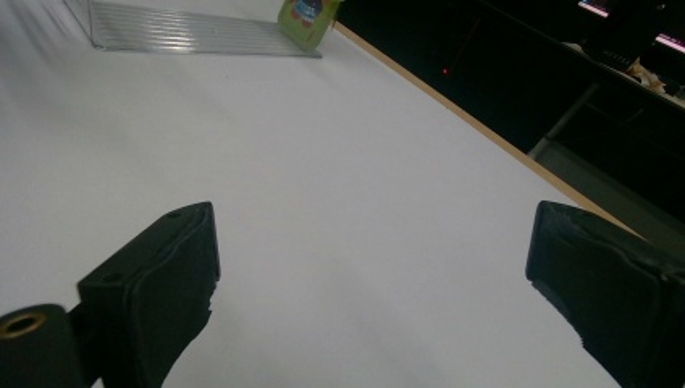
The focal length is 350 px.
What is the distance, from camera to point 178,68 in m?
0.304

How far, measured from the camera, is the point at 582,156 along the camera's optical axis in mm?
1542

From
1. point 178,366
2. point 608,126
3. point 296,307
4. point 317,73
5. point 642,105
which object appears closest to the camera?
point 178,366

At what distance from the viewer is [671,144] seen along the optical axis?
4.478 feet

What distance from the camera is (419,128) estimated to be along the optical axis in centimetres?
39.6

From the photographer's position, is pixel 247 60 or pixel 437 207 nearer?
pixel 437 207

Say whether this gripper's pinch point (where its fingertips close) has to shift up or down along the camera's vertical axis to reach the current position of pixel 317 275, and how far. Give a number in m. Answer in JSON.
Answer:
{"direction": "down", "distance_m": 0.039}

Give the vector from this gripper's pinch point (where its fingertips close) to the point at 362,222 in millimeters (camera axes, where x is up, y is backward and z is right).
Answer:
(-13, -131, 6)

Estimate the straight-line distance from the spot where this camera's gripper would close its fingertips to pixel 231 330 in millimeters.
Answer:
92

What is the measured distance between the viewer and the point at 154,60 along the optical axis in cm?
29.9

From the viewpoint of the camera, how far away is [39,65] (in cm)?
24.1

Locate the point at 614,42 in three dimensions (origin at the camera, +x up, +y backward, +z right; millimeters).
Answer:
(433, -1000, 783)

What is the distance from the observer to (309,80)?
0.383m

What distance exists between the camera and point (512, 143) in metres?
1.646

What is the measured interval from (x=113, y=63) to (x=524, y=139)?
5.474 ft

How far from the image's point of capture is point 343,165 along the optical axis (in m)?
0.286

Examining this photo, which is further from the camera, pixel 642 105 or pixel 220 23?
pixel 642 105

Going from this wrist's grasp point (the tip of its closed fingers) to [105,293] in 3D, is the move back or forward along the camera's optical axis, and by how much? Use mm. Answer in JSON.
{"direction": "back", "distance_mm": 56}

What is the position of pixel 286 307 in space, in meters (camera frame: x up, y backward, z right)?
(-0.057, -0.176, -0.028)

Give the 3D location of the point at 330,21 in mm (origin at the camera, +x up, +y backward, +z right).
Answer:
(204, -415, -14)

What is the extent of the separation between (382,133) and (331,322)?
0.723ft

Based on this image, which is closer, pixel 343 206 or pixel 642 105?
pixel 343 206

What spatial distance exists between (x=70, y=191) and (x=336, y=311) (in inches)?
5.92

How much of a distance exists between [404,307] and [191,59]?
0.287 m

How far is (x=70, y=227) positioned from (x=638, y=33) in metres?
1.341

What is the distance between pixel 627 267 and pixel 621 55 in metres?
1.286

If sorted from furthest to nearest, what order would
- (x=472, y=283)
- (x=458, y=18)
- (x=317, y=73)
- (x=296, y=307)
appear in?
1. (x=458, y=18)
2. (x=317, y=73)
3. (x=472, y=283)
4. (x=296, y=307)
